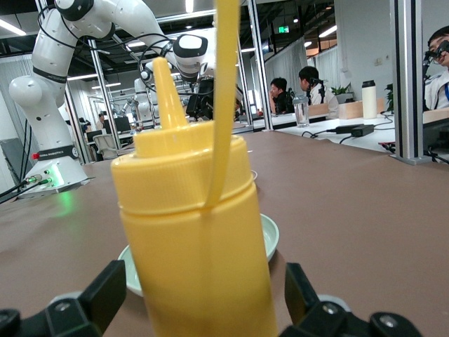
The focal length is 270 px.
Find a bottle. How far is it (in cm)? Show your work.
Location: (200, 258)
Endpoints: (121, 215), (255, 189)
Size in the image = sqrt((255 - 121)^2 + (215 - 189)^2) = 136 px
Real size ≈ 5.5 cm
Depth = focal length * real size / size in the image = 270 * 5.5 / 136 = 10.9 cm
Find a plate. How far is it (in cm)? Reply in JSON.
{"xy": [269, 225], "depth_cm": 35.7}
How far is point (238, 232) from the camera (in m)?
0.105
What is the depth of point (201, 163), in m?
0.094
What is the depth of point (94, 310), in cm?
11.4
